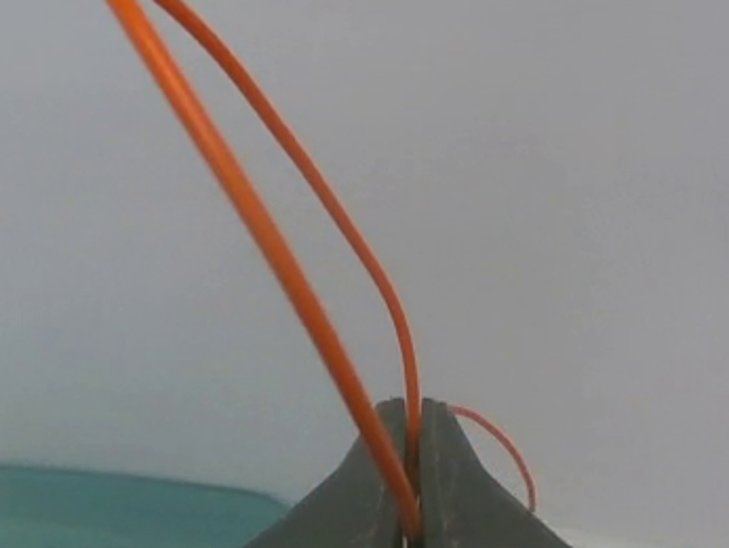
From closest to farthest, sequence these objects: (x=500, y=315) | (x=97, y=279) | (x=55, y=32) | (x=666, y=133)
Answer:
(x=666, y=133)
(x=55, y=32)
(x=500, y=315)
(x=97, y=279)

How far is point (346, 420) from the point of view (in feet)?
1.917

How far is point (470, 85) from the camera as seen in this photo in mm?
428

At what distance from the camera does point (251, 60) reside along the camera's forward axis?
44.4 cm

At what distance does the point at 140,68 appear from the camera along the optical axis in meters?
0.458

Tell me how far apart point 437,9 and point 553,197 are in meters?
0.118

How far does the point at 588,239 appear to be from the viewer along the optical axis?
463mm

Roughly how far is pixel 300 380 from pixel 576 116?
0.859 feet

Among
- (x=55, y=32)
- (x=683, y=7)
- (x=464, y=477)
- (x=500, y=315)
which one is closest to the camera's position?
(x=464, y=477)

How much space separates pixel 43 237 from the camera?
539mm

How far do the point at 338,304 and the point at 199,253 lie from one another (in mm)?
92

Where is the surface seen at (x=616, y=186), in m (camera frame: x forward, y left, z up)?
(0.442, -0.137, 0.047)

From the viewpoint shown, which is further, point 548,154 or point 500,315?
point 500,315

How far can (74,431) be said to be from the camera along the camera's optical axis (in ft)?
2.126

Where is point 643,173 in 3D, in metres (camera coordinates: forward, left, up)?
(0.435, -0.150, 0.053)

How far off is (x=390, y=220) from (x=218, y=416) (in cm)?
22.3

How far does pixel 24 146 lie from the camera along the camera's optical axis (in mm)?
502

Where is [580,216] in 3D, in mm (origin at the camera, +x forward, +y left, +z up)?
(457, -121, 32)

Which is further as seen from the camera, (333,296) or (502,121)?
(333,296)

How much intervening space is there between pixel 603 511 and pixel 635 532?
33 mm

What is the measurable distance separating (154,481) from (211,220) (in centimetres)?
26.6

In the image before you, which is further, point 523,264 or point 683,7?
point 523,264

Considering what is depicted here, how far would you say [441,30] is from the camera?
415 mm
